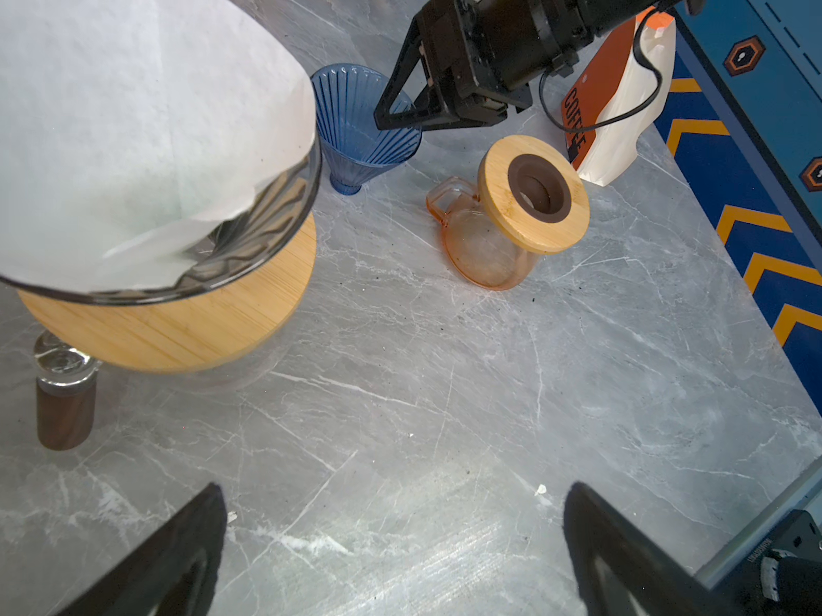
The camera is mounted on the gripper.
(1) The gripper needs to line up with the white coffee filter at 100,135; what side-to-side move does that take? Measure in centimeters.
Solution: left by 10.9 centimeters
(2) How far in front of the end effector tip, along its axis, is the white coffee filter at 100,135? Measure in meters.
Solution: approximately 0.082 meters
